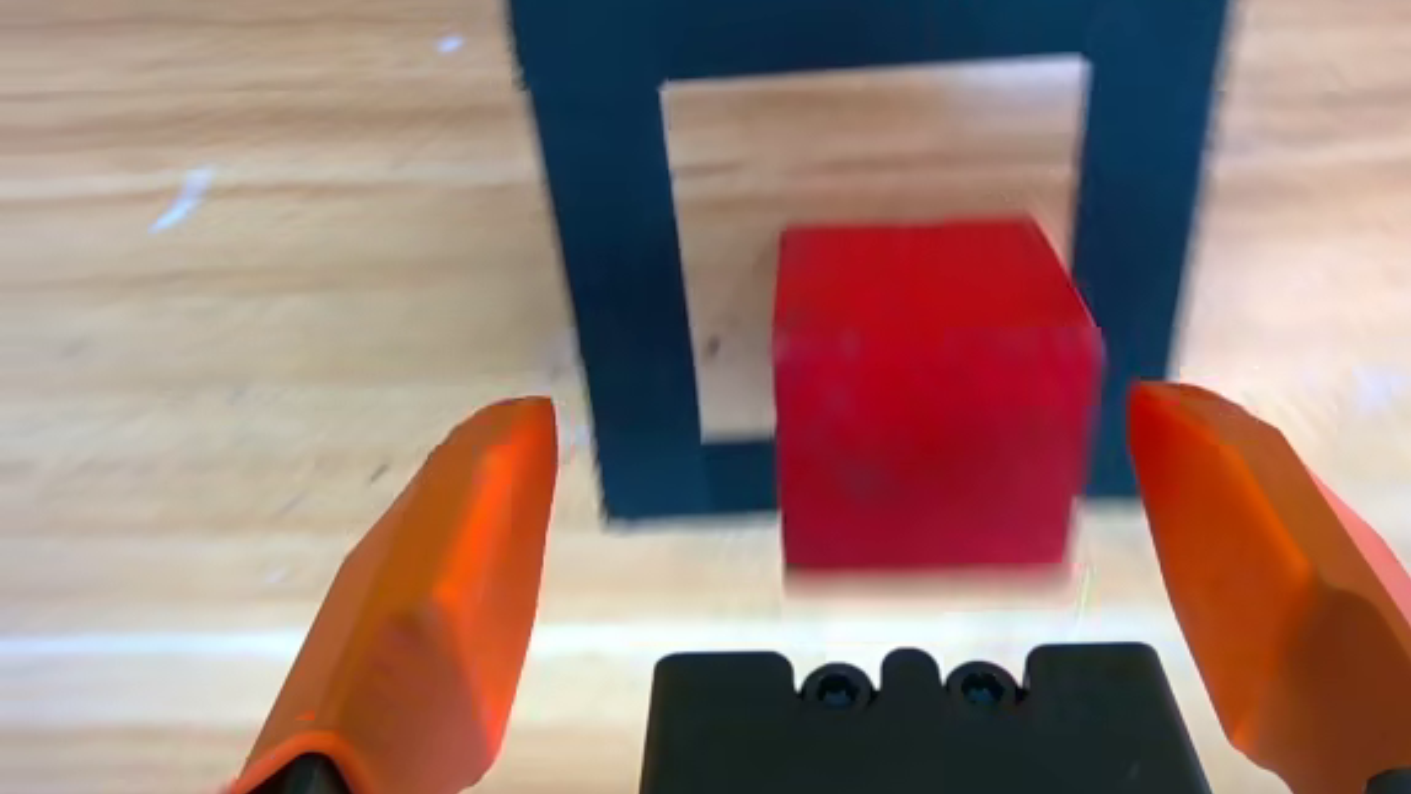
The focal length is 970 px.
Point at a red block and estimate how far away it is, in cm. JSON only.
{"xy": [937, 347], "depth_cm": 11.7}
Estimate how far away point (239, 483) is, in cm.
18.2
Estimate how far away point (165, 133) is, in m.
0.148
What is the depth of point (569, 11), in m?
0.137
